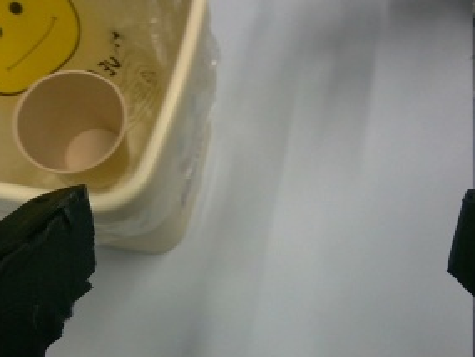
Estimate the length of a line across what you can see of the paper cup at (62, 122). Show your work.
Real size ≈ 7.7 cm
Endpoints: (14, 122), (124, 122)
Size in pixels = 124 - 14 = 110 px
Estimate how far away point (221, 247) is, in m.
0.302
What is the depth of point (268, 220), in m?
0.309
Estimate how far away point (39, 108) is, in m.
0.255
